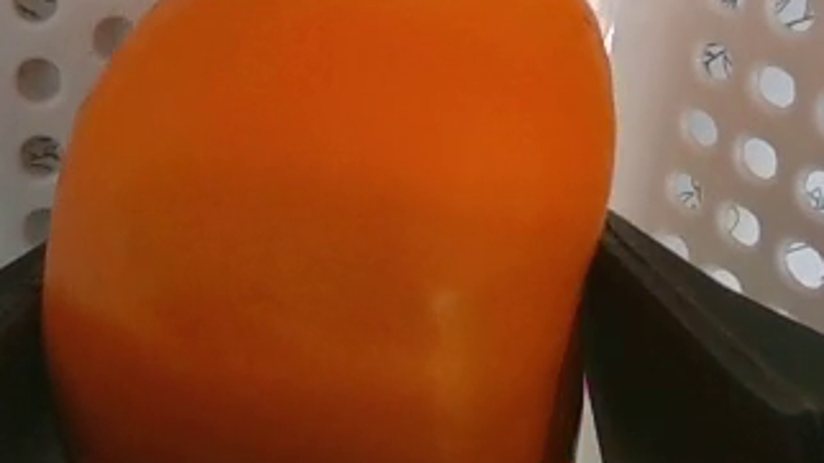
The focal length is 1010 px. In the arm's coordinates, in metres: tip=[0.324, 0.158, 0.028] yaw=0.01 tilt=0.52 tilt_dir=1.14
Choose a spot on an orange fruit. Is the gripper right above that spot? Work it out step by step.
Orange fruit: pixel (333, 285)
Spot straight below the gripper: (349, 232)
Error right in the image ≈ -0.013 m
Error up in the image ≈ 0.021 m, after correcting for the viewing angle (in raw pixels, the point is below the landing spot)
Image right, in the arm's axes = (cos(yaw), sin(yaw)) = (cos(0.01), sin(0.01)) = (1.000, 0.010)
Image up, in the arm's axes = (-sin(yaw), cos(yaw)) = (-0.010, 1.000)
Move = error right * image right + error up * image up = -0.013 * (1.000, 0.010) + 0.021 * (-0.010, 1.000) = (-0.013, 0.021) m
Goal = tip + move = (0.324, 0.158) + (-0.013, 0.021) = (0.311, 0.179) m
Length of the move = sqrt((-0.013)^2 + 0.021^2) = 0.025 m
Lined up (within 0.02 m)? 0.025 >= 0.02, so no
